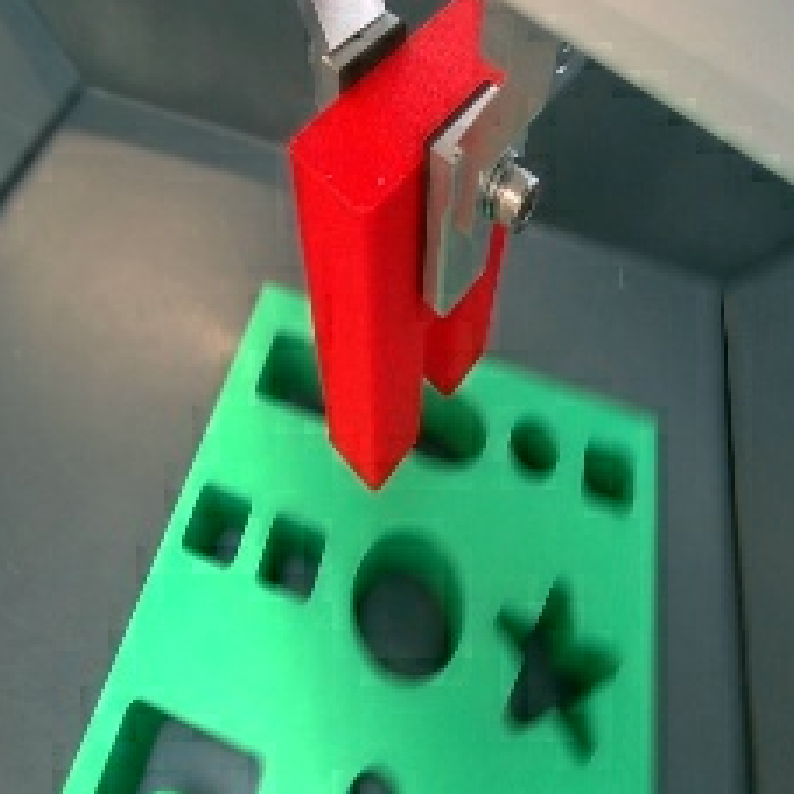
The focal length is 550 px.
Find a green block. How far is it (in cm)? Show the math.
Location: (519, 529)
Opposite edges: (162, 543), (655, 543)
Span in the image = 655 − 162 = 493 px
Actual span ≈ 23.8 cm
Depth = focal length × actual span ÷ span in the image = 550 × 23.8 ÷ 493 = 26.6 cm
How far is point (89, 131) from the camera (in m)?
0.444
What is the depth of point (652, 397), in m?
0.359
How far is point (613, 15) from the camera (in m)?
0.068
